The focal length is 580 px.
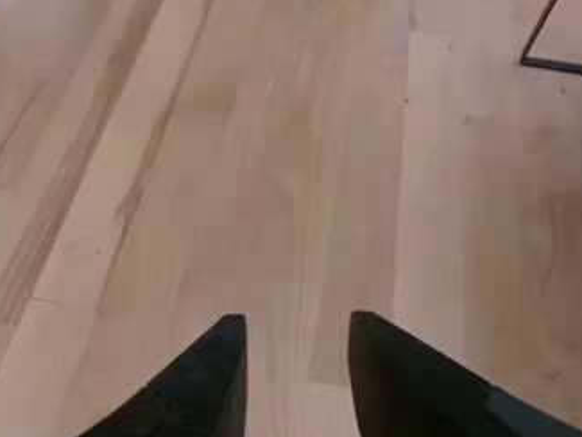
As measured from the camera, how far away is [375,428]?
92mm

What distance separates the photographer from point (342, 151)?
462 mm

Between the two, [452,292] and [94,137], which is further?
[94,137]

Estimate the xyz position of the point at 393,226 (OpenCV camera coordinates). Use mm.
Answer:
(72, 6, 426)

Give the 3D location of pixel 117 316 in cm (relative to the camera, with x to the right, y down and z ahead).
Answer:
(-11.2, 6.3, 36.5)

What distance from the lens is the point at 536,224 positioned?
0.438 m

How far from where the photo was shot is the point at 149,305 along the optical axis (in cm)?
37.1

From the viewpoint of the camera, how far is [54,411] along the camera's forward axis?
326mm

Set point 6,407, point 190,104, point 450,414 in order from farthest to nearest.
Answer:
point 190,104 > point 6,407 > point 450,414

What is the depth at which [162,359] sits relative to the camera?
35.1 cm

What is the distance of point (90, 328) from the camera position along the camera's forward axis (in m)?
0.358

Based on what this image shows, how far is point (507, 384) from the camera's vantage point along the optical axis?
0.365m

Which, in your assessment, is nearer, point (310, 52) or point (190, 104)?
point (190, 104)

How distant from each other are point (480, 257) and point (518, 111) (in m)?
0.155

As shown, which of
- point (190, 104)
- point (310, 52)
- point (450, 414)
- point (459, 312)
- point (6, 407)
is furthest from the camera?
point (310, 52)

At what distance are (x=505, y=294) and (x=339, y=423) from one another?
0.147 meters

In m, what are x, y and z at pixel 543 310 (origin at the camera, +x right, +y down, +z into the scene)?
(0.165, 0.061, 0.397)

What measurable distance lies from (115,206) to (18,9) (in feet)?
0.844

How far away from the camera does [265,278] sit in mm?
391

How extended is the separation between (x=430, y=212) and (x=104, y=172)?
9.58 inches

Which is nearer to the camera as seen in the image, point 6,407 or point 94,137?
point 6,407

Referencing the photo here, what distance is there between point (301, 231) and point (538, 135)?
218 mm

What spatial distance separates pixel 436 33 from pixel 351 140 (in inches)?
6.44
